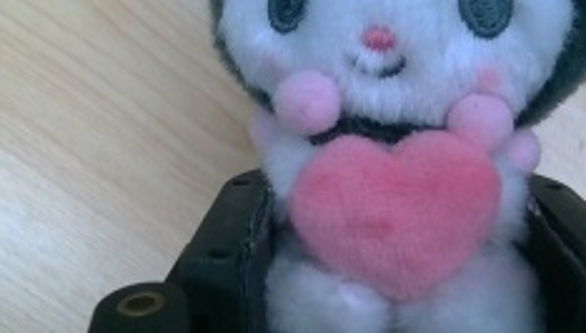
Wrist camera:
Q: How far is the spot at 196,31 from me, looking through this camera? Tell me briefly.
A: 17.8cm, roughly.
Q: Say the depth of the spot at 552,289. Tell me briefly.
A: That's 7.6cm.
Q: For this image, determine the depth of the plush toy located at 394,131. Tell me briefly. Not visible? Then just say 'null'.
A: Looks like 7.0cm.
